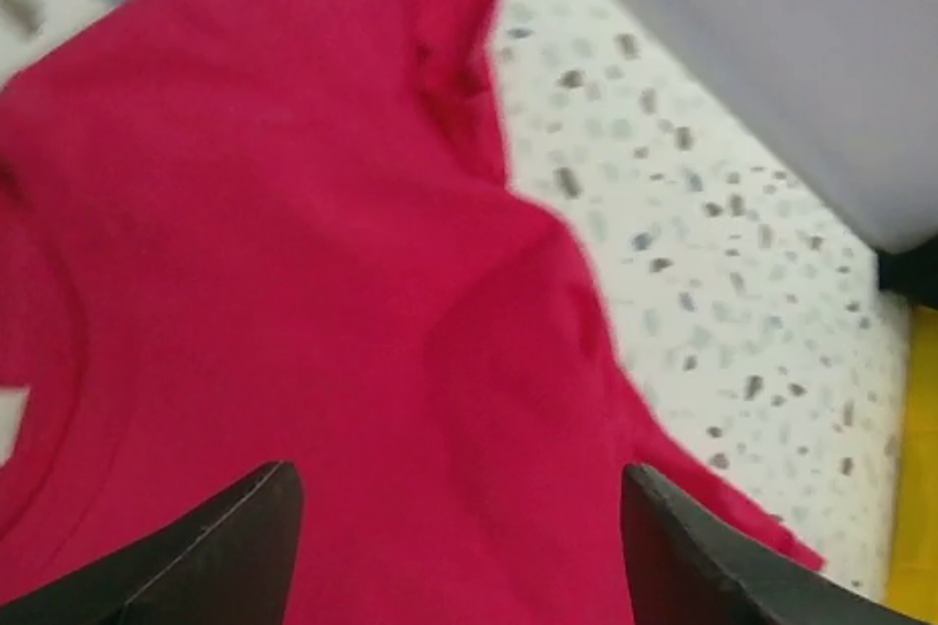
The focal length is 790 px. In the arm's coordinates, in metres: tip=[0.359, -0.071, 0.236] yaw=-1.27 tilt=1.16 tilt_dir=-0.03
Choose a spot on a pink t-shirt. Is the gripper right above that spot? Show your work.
Pink t-shirt: pixel (249, 248)
Going straight down, the gripper lands at: (152, 497)
Offset right in the picture: about 0.031 m
Offset up in the picture: about 0.110 m
Picture right, in the arm's axes = (cos(yaw), sin(yaw)) = (cos(-1.27), sin(-1.27)) = (0.296, -0.955)
Picture up, in the arm's axes = (-sin(yaw), cos(yaw)) = (0.955, 0.296)
Move = offset right * picture right + offset up * picture up = 0.031 * (0.296, -0.955) + 0.110 * (0.955, 0.296) = (0.114, 0.003) m
Goal = tip + move = (0.359, -0.071) + (0.114, 0.003) = (0.473, -0.068) m
Distance to move = sqrt(0.114^2 + 0.003^2) = 0.114 m
Lined up (within 0.02 m)? 0.114 >= 0.02, so no
